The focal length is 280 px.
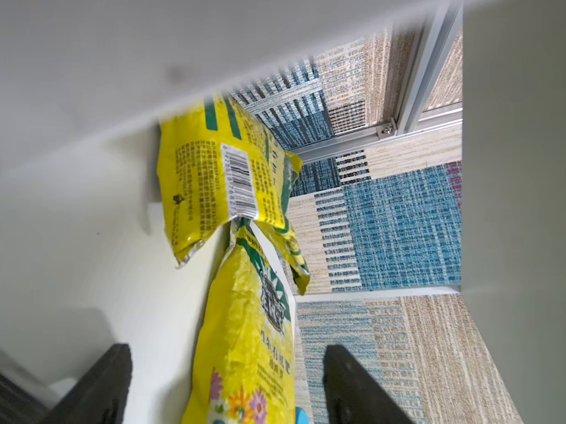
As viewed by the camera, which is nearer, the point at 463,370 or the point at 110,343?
the point at 110,343

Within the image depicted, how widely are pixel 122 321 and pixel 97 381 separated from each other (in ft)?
0.101

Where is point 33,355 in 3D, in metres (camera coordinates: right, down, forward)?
(-0.066, 0.036, 0.065)

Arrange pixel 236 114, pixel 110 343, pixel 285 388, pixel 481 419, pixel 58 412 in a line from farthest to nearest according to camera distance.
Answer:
1. pixel 481 419
2. pixel 285 388
3. pixel 236 114
4. pixel 110 343
5. pixel 58 412

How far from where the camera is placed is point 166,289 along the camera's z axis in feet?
0.406

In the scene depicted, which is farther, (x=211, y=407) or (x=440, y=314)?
(x=440, y=314)

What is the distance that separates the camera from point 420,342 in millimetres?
598

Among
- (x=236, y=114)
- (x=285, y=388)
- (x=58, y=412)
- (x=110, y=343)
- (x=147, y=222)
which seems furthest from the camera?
(x=285, y=388)

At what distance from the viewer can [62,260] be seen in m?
0.076

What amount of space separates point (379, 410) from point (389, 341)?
23.38 inches

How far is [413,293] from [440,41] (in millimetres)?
432

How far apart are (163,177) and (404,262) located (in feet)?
1.947

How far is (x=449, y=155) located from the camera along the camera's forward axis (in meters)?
0.623

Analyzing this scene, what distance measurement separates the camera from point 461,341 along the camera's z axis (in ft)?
1.916

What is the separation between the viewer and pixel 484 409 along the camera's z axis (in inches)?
22.28

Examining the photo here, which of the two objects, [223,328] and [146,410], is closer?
[146,410]

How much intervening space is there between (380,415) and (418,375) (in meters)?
0.611

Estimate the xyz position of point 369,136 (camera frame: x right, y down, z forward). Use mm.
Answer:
(173, -151, 628)

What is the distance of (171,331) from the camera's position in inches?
4.90

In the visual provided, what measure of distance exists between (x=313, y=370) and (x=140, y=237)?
2.046ft

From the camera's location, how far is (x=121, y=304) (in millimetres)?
97

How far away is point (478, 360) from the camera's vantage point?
0.575 metres

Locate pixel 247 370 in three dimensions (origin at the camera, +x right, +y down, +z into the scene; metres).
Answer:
(-0.020, 0.077, 0.147)
